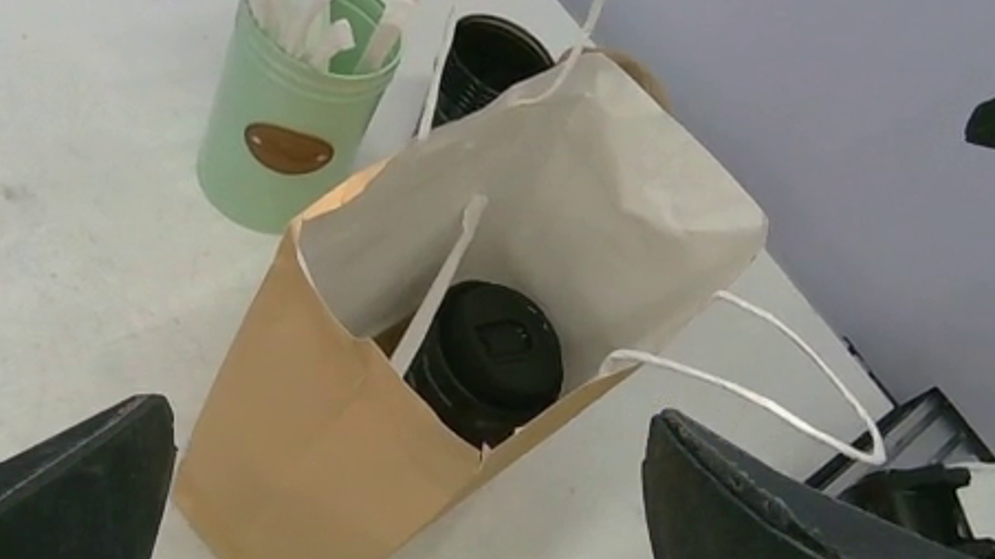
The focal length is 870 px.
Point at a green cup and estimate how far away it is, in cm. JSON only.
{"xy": [289, 124], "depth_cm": 54.0}
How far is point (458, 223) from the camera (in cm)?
46.8
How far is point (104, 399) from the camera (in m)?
0.514
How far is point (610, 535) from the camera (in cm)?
60.4
